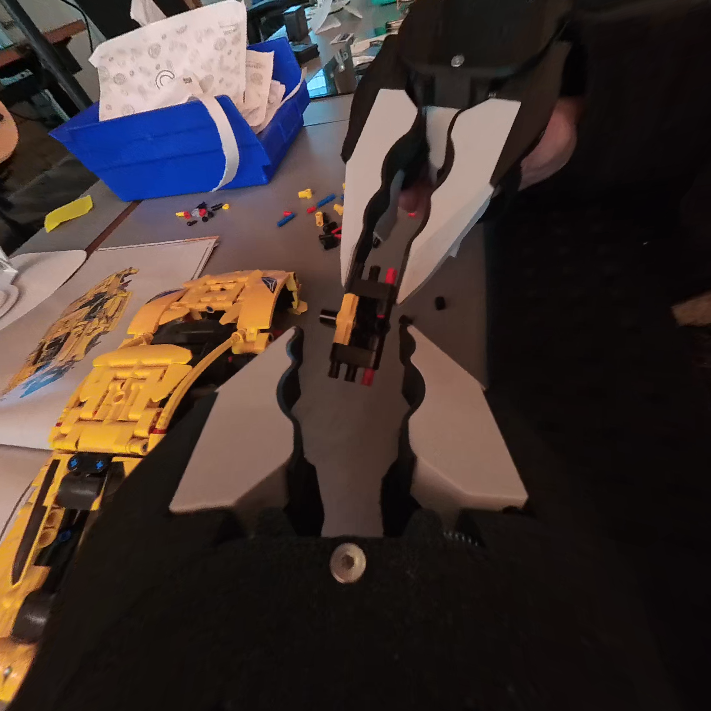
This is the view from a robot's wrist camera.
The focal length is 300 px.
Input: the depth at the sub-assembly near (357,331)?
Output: 135mm
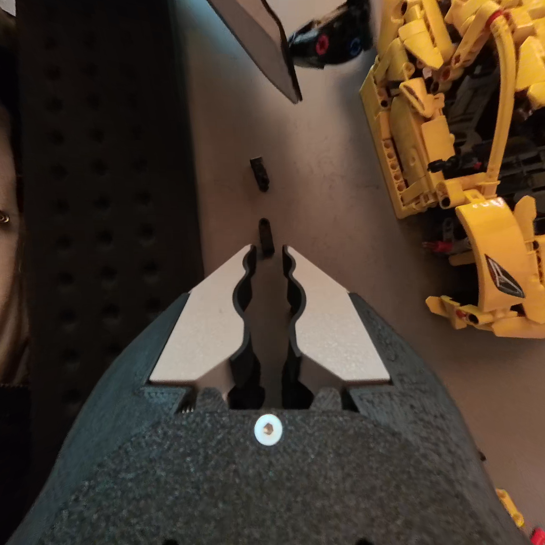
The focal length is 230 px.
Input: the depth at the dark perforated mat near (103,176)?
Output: 137mm
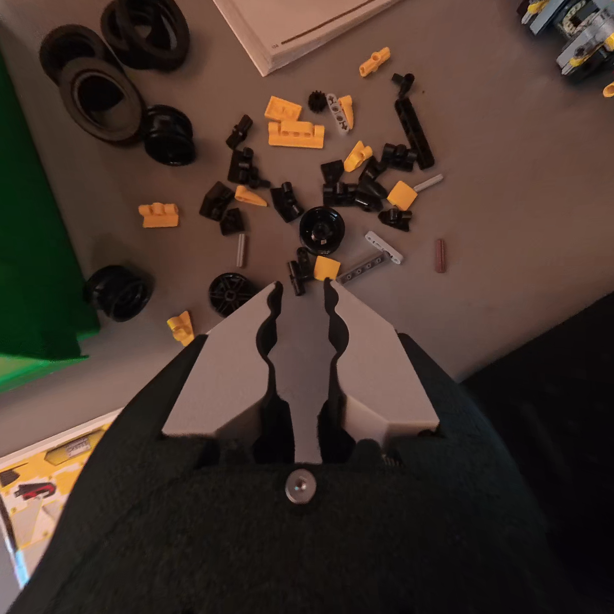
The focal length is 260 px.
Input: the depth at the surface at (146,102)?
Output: 191mm
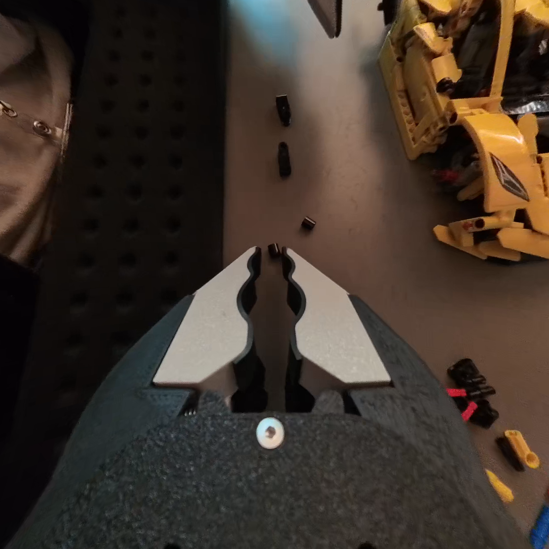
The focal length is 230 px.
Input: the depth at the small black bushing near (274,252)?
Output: 152mm
